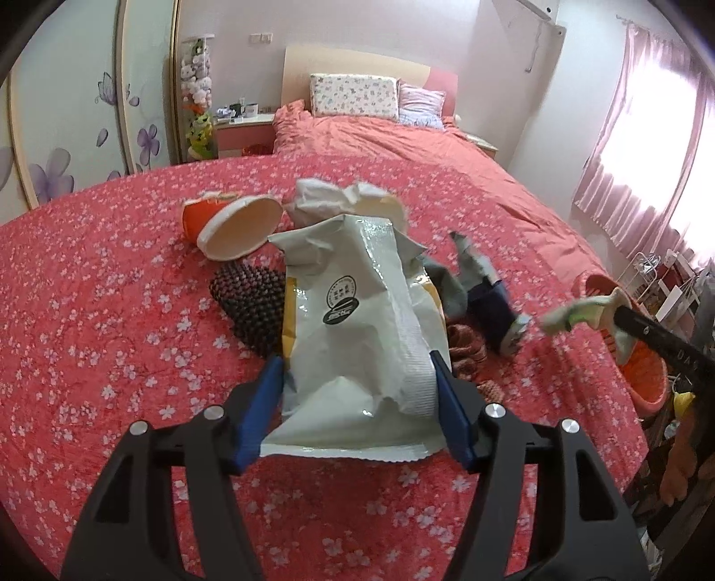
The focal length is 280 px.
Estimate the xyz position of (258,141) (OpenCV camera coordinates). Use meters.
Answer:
(-0.668, -1.033, 1.601)

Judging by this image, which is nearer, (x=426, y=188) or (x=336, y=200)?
(x=336, y=200)

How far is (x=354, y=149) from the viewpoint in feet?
3.912

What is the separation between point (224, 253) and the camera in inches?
8.15

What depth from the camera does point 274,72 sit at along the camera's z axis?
1502mm

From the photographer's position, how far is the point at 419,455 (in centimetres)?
9.1

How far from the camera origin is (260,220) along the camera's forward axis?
233 mm

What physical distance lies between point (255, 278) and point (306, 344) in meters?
0.099

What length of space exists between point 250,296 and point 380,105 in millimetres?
2064

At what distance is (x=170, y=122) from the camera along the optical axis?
4.657 feet

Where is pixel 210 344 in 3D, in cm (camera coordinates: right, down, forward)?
(-10.1, 3.6, 17.0)

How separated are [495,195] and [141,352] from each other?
137.8cm

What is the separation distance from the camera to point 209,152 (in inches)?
65.87

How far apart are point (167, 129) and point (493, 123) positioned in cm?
299.1

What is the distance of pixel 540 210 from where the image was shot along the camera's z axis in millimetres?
1168

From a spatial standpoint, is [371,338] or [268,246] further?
[268,246]

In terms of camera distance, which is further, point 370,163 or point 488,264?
point 370,163

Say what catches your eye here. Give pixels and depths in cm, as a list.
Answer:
- grey-green cloth (447, 286): 20.5 cm
- crumpled white paper bag (358, 313): 11.5 cm
- dark blue wrapper (492, 309): 18.6 cm
- orange paper cup (224, 224): 19.5 cm
- brown checked scrunchie (465, 344): 16.4 cm
- dark knobbly mat (250, 304): 17.6 cm
